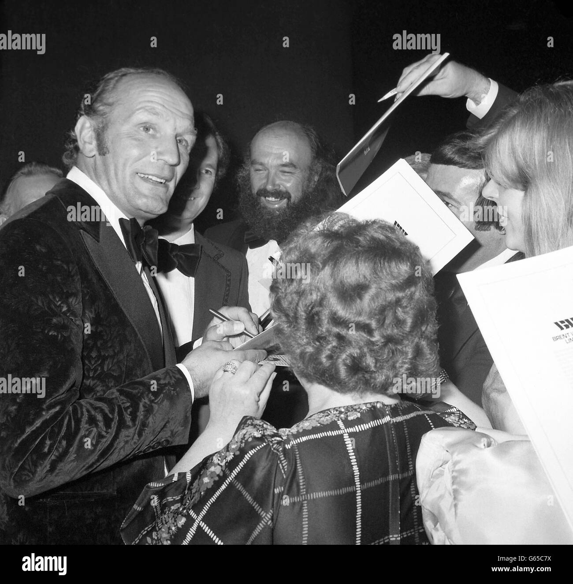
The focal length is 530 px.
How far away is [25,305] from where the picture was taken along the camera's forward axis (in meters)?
1.00

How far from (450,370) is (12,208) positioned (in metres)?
1.84

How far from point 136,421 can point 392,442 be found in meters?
0.50

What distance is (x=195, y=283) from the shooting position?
5.91ft

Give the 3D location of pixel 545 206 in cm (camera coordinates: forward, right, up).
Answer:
(107, 52, 17)

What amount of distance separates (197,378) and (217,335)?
0.63ft

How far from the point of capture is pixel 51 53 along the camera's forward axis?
2.36 metres

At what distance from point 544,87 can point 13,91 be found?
2.13 metres

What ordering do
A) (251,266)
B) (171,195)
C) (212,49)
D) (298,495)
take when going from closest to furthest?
(298,495) → (171,195) → (251,266) → (212,49)

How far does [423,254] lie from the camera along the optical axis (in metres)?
1.21

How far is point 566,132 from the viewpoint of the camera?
107 cm

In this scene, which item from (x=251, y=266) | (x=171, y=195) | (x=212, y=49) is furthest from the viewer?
(x=212, y=49)

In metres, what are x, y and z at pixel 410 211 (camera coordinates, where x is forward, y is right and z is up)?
(1.21, 0.28, 0.18)

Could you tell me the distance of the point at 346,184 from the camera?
1457 mm

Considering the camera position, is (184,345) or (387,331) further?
(184,345)

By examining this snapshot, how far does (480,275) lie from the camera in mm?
942

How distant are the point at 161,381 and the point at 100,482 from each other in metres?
0.28

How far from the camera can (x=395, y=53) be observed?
238 cm

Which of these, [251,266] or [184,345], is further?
[251,266]

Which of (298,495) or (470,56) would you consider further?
(470,56)

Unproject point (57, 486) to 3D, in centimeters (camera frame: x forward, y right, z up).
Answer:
(110, -47, -40)

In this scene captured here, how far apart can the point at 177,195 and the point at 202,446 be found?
135 centimetres
